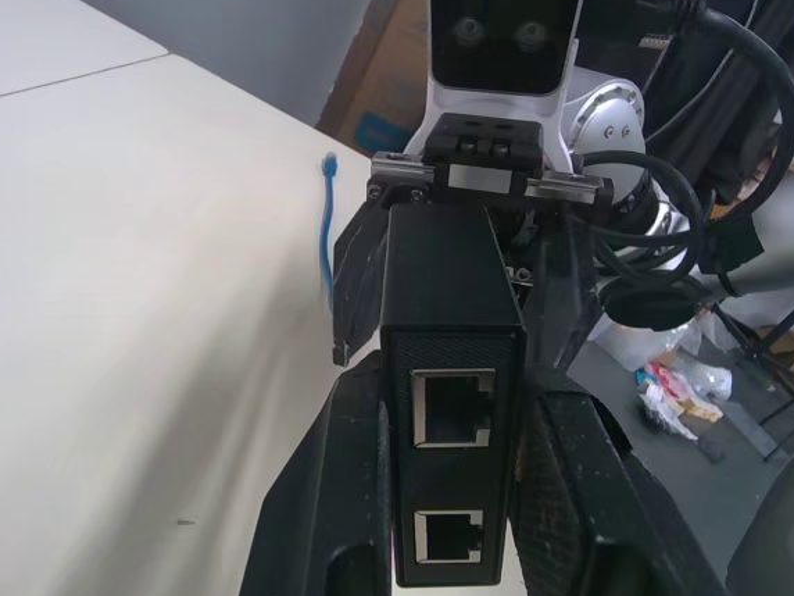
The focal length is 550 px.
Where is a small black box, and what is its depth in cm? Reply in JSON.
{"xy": [453, 336], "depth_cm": 7.6}
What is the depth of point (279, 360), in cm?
28.2
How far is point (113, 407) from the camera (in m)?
0.214
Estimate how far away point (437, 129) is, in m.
0.160
